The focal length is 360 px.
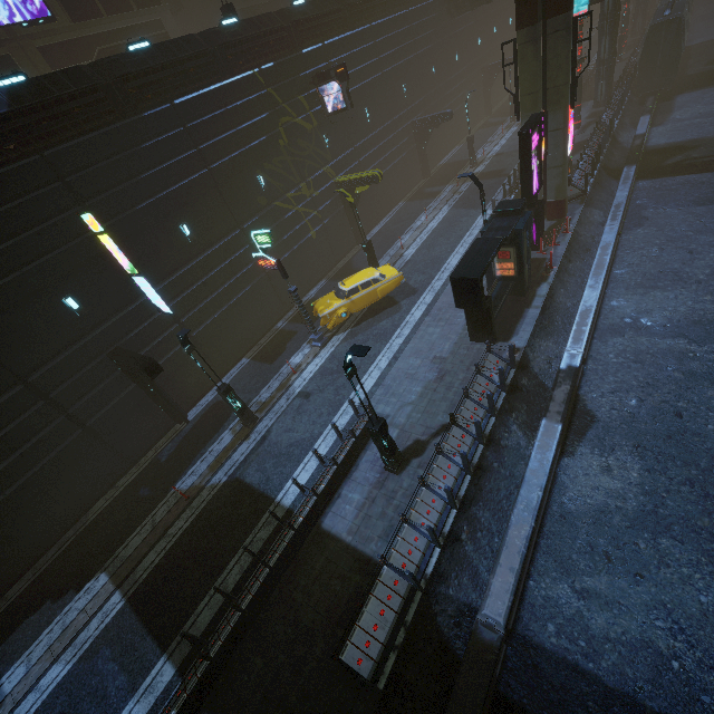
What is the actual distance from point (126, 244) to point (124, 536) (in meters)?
12.2

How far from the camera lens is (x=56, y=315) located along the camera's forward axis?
1417cm

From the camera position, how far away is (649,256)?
17.5m

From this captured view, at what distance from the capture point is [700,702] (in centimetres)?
733

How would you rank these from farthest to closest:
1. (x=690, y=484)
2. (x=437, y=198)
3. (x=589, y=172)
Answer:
(x=437, y=198)
(x=589, y=172)
(x=690, y=484)

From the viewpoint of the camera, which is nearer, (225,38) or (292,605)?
(292,605)

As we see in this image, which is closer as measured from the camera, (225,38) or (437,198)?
(225,38)

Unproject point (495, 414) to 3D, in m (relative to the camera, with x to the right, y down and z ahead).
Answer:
(4.87, 2.01, 12.51)

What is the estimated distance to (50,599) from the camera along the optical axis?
1318cm

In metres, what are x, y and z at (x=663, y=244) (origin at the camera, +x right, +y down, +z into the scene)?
(15.25, -5.58, 17.78)

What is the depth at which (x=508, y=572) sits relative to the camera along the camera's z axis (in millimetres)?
9414

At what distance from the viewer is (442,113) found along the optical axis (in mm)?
29328

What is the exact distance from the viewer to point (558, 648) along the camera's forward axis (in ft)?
28.2

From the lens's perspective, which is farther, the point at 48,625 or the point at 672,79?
the point at 672,79

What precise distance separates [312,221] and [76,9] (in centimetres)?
2197

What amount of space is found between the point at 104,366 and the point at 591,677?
63.0ft

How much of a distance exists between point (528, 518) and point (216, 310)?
56.1 feet

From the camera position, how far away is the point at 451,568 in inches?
396

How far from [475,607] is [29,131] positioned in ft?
70.9

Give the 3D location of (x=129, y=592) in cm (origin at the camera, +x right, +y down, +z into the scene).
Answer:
(-782, 812, 1229)

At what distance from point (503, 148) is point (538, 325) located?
2545 cm

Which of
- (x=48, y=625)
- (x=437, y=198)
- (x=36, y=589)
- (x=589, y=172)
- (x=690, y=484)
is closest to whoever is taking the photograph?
(x=690, y=484)

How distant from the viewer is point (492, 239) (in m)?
14.0
